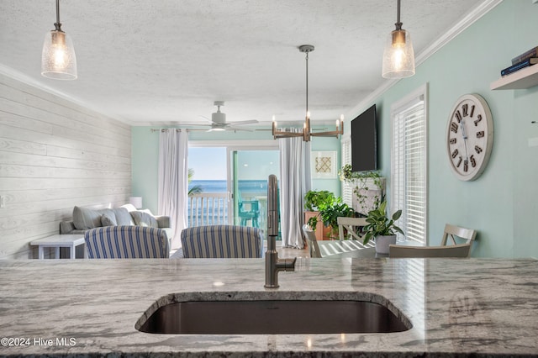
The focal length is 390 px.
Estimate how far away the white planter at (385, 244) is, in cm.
276.0
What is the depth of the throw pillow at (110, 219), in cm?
550.0
